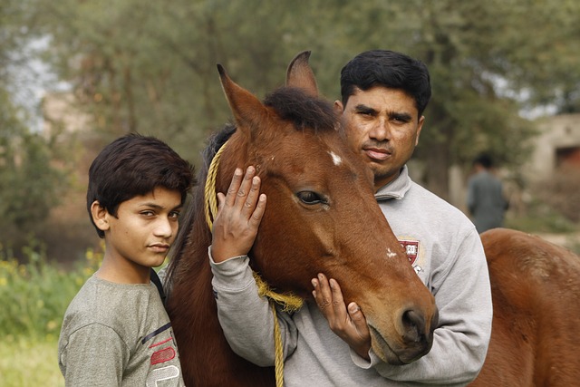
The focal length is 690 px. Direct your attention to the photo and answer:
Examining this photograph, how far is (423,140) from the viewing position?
63.0 ft

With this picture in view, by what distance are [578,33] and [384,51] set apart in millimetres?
17120

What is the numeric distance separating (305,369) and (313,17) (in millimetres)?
16834

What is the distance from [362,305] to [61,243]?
18.5 metres

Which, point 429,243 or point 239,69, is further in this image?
point 239,69

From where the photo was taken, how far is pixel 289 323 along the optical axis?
2547mm

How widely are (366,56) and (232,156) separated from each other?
0.74m

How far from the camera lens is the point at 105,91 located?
21.1 m

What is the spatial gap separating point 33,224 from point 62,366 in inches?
672

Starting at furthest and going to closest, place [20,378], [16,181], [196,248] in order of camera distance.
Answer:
[16,181]
[20,378]
[196,248]

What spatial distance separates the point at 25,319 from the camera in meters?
7.35

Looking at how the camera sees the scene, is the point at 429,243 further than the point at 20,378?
No

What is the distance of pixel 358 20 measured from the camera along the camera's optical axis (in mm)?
17562

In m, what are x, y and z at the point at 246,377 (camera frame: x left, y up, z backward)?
(0.16, -0.67, -2.50)

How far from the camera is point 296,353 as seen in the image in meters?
2.52

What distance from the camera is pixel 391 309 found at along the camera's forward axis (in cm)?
210

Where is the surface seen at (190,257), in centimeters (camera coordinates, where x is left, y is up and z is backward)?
(38, -25, -263)

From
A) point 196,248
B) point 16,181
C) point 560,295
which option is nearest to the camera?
point 196,248

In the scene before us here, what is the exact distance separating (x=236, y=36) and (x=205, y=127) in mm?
2760

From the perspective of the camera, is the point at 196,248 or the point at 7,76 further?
the point at 7,76

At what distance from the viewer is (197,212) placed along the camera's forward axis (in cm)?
262

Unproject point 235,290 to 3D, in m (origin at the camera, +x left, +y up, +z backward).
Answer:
(0.18, -0.32, -2.26)

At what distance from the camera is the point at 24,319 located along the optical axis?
24.1ft
